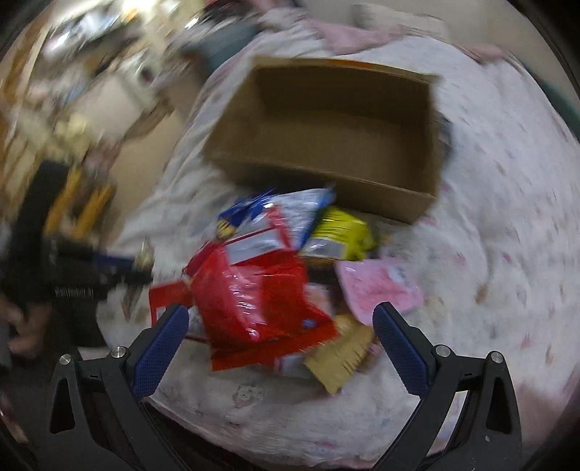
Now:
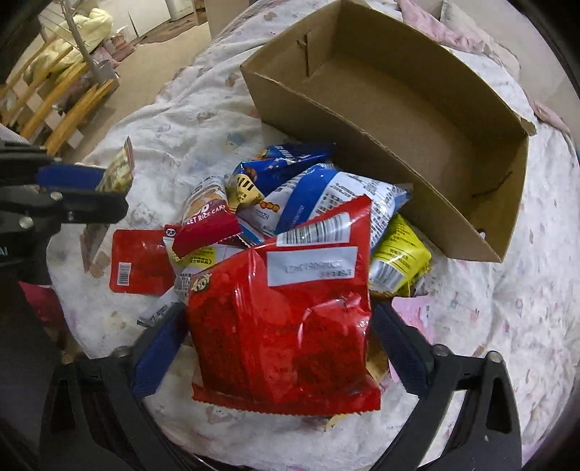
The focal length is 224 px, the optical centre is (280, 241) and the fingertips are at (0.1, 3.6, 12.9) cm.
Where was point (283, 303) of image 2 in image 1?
[242, 273]
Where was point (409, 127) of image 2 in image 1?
[346, 143]
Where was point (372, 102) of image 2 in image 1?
[308, 137]
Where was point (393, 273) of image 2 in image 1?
[331, 244]
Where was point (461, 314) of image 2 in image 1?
[444, 264]
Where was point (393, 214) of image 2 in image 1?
[321, 207]
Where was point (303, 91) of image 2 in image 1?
[249, 153]
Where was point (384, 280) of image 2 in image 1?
[324, 250]
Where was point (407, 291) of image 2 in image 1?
[360, 256]
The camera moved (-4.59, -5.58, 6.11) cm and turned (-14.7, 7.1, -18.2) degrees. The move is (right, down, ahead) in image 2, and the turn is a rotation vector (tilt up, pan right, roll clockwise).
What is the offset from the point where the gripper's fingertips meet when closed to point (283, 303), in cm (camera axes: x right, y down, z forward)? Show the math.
Match in image 1: (242, 273)
Lens distortion: small
Without the rotation = (242, 273) rotated by (14.7, -7.1, 18.2) degrees = (214, 198)
Parallax in y = 198 − 303 = -105 px
Pixels from centre = 198 − 241 = -43 px
Depth = (focal length × move down − pixels from centre × move ahead) / parallax = (224 × (-5.58) − (-43) × 6.11) / (-105) = (-1249.92 − (-262.73)) / (-105) = -987.19 / (-105) = 9.4 cm
Right of the camera = (x − centre x) × depth / focal length = (283 − 280) × 9.4 / 224 = 0.1 cm
Down from the camera = (y − centre y) × depth / focal length = (303 − 241) × 9.4 / 224 = 2.6 cm
From the fingertips = (right, down, depth) − fingertips = (0.1, 2.6, 9.4) − (0.1, 3.6, 12.9) = (0.0, -1.0, -3.5) cm
If I closed now, would that point be between the fingertips? no
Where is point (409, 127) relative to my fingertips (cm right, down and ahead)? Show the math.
Match in image 1: (346, 143)
Lens distortion: too large to triangulate
Depth by eye ≈ 22.2 cm
Right of the camera ≈ 16.3 cm
Down from the camera ≈ -14.4 cm
From the fingertips = (right, down, depth) − fingertips = (16.3, -14.4, 22.2) − (0.1, 3.6, 12.9) = (16.2, -18.0, 9.3) cm
If I closed now, would that point be between the fingertips? no
